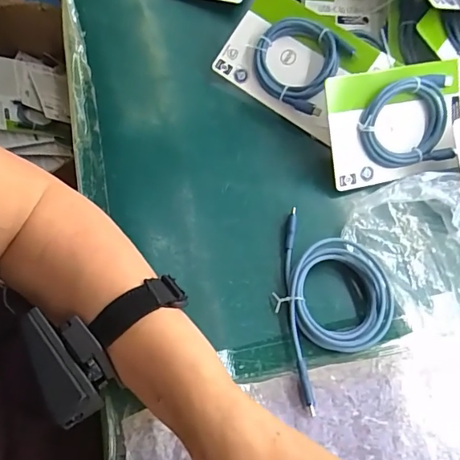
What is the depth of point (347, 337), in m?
0.34
